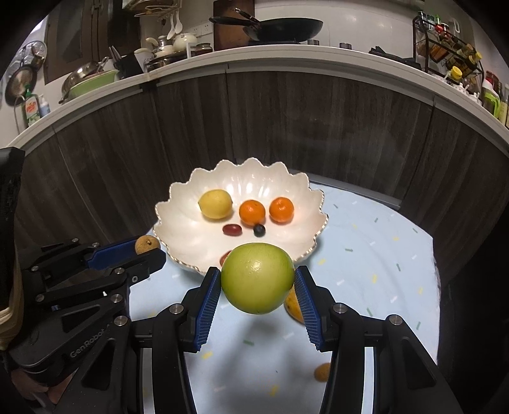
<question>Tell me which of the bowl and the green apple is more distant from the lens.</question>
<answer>bowl</answer>
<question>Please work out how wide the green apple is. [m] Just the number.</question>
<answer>0.044</answer>
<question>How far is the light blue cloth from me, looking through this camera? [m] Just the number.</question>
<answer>0.315</answer>
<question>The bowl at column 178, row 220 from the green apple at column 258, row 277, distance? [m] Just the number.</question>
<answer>0.277</answer>
